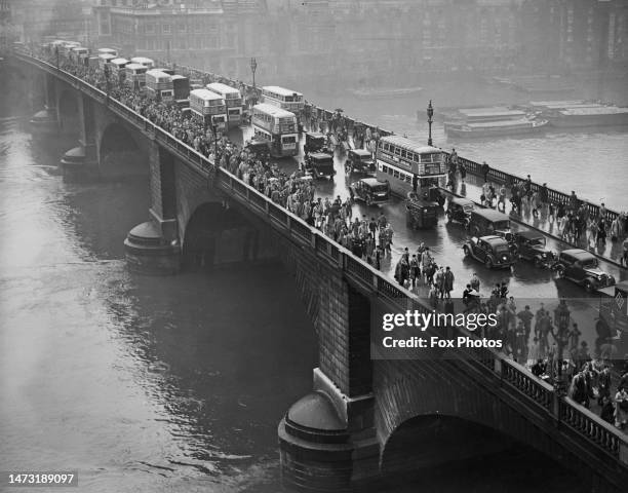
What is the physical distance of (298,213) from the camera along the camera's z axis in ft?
132

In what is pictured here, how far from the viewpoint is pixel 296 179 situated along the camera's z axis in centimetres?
4591

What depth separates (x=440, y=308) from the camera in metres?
28.3

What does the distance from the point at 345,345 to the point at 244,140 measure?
111 ft

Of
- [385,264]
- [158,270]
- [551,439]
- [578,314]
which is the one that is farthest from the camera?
[158,270]

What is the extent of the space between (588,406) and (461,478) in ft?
40.3

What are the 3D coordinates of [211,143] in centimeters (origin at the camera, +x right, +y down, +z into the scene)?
(-620, -626, 5662)

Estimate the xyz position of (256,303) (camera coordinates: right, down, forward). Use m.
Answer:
(-3.38, 3.32, 54.31)

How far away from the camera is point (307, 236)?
3681cm

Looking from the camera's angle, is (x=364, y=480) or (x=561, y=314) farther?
(x=364, y=480)

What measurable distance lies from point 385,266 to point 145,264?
1154 inches

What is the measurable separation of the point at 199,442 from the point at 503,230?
15174 millimetres

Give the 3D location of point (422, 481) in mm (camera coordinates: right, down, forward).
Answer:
(3893, 8432, 33531)

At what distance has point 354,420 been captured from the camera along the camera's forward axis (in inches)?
1323

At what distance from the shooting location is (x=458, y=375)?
2666 cm

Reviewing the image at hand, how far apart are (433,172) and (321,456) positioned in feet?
54.2

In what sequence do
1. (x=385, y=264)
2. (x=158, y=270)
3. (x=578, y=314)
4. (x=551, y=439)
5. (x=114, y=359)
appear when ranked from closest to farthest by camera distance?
1. (x=551, y=439)
2. (x=578, y=314)
3. (x=385, y=264)
4. (x=114, y=359)
5. (x=158, y=270)

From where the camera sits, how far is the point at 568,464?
2234 centimetres

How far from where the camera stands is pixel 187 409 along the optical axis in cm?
4169

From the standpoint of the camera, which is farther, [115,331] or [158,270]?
[158,270]

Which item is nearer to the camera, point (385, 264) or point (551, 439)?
point (551, 439)

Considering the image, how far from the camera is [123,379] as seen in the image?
44875mm

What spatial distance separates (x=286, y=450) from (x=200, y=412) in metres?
8.13
